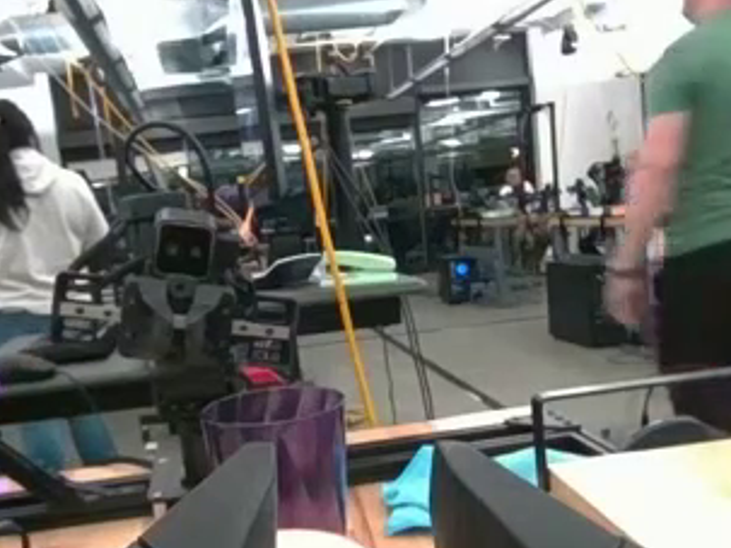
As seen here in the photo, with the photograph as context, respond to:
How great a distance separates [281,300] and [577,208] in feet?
15.216

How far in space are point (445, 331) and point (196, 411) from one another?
14.355 feet

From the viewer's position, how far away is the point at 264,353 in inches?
23.68

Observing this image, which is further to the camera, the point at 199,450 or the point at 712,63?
the point at 712,63

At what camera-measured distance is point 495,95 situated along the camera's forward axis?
5439 millimetres

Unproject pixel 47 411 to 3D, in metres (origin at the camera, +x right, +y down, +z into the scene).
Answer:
(-0.463, 0.199, 1.089)

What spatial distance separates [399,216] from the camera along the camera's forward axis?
5376 millimetres

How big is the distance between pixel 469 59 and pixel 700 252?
384.5 centimetres

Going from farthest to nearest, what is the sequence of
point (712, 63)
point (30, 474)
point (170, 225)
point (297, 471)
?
point (712, 63)
point (30, 474)
point (170, 225)
point (297, 471)

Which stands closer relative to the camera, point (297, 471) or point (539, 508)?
point (539, 508)

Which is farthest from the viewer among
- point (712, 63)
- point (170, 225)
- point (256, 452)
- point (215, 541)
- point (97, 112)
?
point (97, 112)

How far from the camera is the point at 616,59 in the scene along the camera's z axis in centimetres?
536.0

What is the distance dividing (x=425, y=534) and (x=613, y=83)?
493.0 centimetres

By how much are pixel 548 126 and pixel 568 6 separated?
782mm

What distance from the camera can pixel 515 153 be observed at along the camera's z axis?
5380 millimetres

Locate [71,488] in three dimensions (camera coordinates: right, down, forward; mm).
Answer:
(-288, 210, 730)

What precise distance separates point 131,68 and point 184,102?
383 millimetres

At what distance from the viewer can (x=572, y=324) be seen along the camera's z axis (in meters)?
4.488

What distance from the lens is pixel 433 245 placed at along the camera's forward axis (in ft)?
17.798

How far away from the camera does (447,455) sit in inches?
4.05

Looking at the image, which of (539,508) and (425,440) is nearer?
(539,508)

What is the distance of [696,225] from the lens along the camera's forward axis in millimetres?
1832

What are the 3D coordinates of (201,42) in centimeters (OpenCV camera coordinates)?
(-105.1, -146.1, 502.0)
